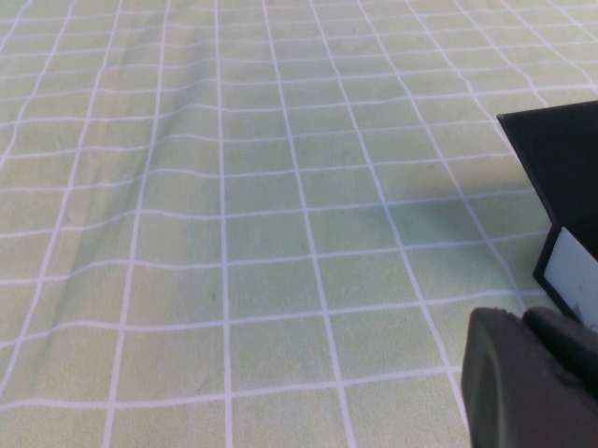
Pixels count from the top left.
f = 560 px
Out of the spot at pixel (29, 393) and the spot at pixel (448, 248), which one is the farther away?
the spot at pixel (448, 248)

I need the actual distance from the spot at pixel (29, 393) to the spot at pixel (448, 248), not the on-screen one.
~22.1 cm

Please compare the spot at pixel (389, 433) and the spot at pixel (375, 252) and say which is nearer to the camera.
the spot at pixel (389, 433)

